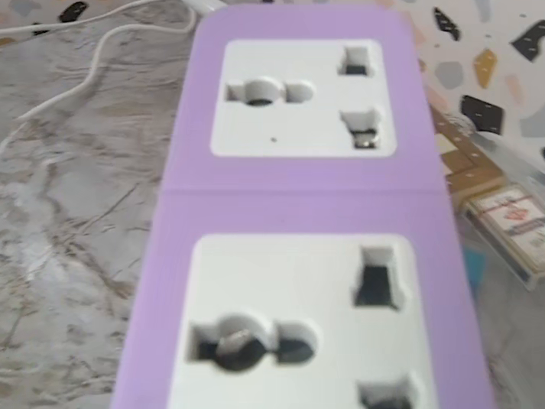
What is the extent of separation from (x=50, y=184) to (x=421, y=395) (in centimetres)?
48.0

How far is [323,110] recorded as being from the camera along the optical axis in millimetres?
92

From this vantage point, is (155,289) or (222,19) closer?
(155,289)

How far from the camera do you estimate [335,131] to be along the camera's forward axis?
8.9 cm

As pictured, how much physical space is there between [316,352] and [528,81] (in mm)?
524

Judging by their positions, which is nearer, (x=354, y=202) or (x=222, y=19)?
(x=354, y=202)

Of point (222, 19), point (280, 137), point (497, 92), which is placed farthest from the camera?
point (497, 92)

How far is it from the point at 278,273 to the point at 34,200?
0.451m

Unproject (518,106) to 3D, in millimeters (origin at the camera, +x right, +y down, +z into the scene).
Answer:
(260, -96, 524)

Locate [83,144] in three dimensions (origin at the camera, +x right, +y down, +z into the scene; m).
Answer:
(-0.188, -0.057, 0.528)

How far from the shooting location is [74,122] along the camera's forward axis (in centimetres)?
55.4

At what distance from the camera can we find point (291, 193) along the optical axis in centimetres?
8.1

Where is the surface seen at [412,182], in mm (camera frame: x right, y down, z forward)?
(23, -3, 81)

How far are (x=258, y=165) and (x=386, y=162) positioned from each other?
0.021 meters

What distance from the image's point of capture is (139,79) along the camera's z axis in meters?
0.617

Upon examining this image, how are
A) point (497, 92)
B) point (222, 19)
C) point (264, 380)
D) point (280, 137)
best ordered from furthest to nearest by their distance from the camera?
1. point (497, 92)
2. point (222, 19)
3. point (280, 137)
4. point (264, 380)

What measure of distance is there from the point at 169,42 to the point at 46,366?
0.446 meters

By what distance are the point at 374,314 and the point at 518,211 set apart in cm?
41.4

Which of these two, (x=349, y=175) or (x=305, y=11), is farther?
(x=305, y=11)

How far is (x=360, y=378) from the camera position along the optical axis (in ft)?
0.205

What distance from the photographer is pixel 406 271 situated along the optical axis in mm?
71

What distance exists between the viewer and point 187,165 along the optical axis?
8.5 centimetres

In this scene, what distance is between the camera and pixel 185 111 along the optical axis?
9.4 cm
